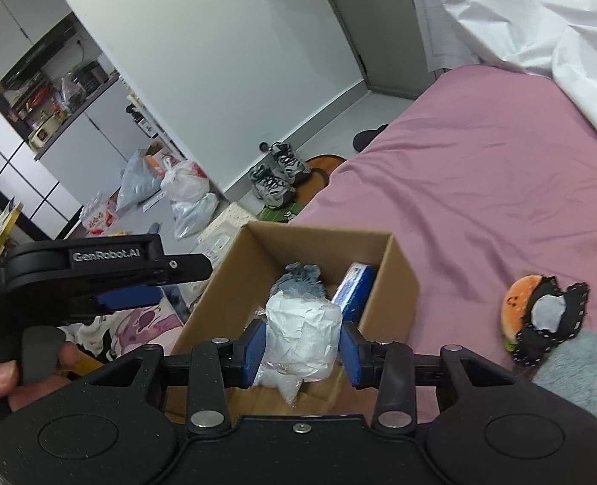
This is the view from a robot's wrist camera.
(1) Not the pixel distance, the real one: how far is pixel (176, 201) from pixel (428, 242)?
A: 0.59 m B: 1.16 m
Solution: B: 1.16 m
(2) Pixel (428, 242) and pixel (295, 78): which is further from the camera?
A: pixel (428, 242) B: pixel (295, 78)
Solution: B: pixel (295, 78)
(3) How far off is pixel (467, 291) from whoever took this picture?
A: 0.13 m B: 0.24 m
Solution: B: 0.24 m
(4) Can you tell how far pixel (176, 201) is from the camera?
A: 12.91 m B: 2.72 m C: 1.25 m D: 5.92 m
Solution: C: 1.25 m
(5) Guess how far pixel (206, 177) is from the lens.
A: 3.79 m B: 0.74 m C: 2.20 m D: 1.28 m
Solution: D: 1.28 m
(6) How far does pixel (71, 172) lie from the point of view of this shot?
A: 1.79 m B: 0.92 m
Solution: A: 1.79 m
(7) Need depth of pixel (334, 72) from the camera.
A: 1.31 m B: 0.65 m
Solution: A: 1.31 m
